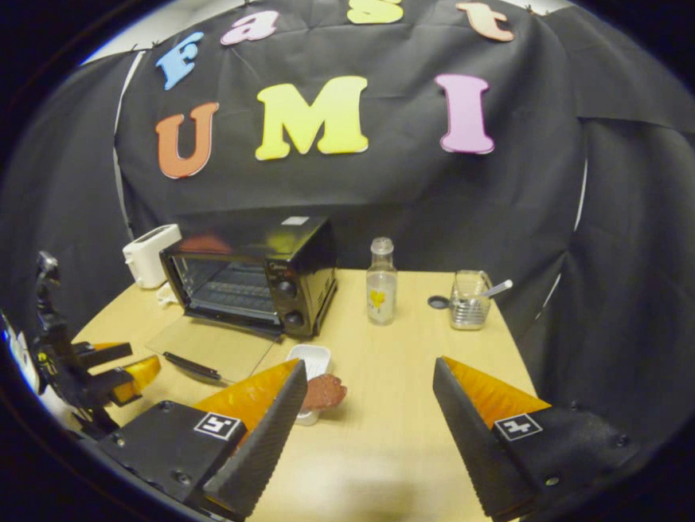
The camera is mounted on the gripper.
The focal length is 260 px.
<question>distance from point [255, 245] to the white tray at [314, 360]? Answer in a sentence.</question>
<answer>Between point [255, 245] and the white tray at [314, 360], the distance is 10.4 inches.</answer>
<question>The white tray at [314, 360] is how far from the camera? Answer in a sentence.</question>
<answer>From the lens, the white tray at [314, 360] is about 16.1 inches away.</answer>
<question>From the camera, how far is point [274, 323]? Answer in a sentence.</question>
<answer>The z-distance from the camera to point [274, 323] is 19.8 inches.</answer>
<question>Depth reading at point [379, 200]? Answer in a sentence.</question>
<answer>The photo places point [379, 200] at a depth of 29.0 inches.</answer>
<question>Judging by depth only, is point [341, 154] nearer to the viewer than point [255, 245]?</question>
<answer>nope</answer>
<question>Going by depth from the camera, is point [298, 282] the nearer one relative to point [417, 310]?</question>
<answer>yep</answer>
